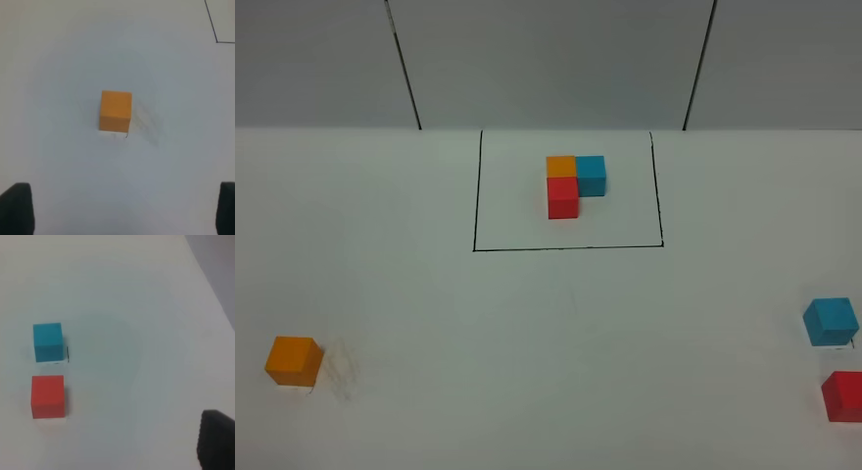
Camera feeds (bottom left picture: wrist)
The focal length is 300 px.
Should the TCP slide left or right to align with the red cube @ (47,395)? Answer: Going by the photo, left.
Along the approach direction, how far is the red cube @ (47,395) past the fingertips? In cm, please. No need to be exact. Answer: I'd say 20 cm.
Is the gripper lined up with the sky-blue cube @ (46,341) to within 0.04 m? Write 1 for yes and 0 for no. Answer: 0
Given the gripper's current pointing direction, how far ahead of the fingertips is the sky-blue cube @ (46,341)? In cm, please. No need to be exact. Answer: About 28 cm, forward only.
